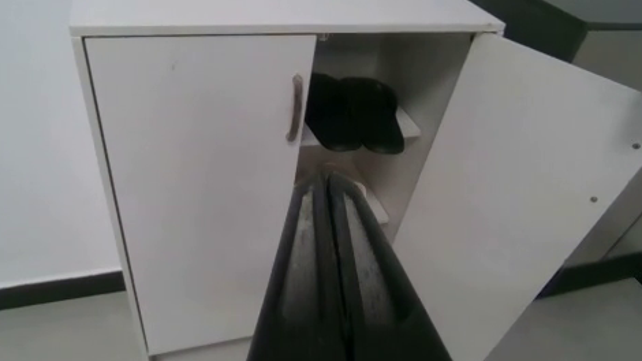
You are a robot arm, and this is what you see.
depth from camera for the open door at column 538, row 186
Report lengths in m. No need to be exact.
Close to 0.59 m.
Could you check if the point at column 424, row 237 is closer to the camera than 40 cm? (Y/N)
N
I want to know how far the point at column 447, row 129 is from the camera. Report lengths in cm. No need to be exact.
The point at column 447, row 129 sits about 67 cm away.
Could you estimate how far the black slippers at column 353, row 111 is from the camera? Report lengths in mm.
It's about 709 mm away.
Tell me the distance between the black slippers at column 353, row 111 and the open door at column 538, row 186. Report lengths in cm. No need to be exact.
About 28 cm, straight-line.
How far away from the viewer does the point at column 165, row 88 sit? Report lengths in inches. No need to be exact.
18 in.
